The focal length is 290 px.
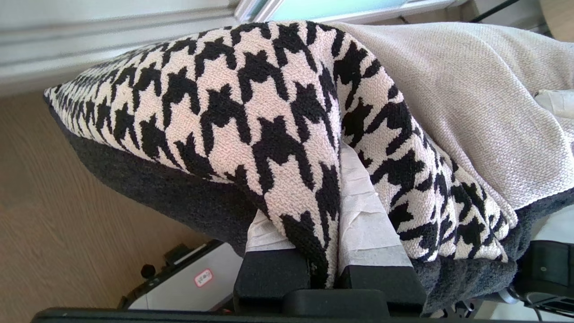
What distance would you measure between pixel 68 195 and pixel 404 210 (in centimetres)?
74.5

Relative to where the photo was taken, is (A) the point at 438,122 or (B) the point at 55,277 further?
(B) the point at 55,277

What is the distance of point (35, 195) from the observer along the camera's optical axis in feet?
2.01

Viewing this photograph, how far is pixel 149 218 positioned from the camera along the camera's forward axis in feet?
2.38

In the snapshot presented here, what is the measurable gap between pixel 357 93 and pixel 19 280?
2.495ft

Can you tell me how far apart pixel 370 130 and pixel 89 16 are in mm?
636

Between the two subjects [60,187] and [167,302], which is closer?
[167,302]

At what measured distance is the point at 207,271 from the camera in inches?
19.55

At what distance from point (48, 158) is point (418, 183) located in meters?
0.78

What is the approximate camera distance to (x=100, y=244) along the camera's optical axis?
65.9 centimetres

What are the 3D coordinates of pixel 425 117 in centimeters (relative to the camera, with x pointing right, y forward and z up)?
(8.6, 18.3, 3.0)

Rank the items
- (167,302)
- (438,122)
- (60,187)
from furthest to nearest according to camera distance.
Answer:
(60,187) > (167,302) > (438,122)

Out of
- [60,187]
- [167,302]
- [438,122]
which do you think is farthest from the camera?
[60,187]

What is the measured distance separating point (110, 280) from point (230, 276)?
33.5 cm

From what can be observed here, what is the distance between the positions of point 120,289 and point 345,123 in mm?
739

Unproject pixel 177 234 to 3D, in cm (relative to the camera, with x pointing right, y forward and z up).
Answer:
(-28.3, 75.6, -17.7)

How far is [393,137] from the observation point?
116mm

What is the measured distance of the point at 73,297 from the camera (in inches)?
24.19

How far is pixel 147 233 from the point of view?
717 mm

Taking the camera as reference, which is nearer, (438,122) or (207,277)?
(438,122)

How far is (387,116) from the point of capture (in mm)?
114

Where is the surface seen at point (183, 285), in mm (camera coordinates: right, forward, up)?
(-169, 475, -195)

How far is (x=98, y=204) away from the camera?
671mm
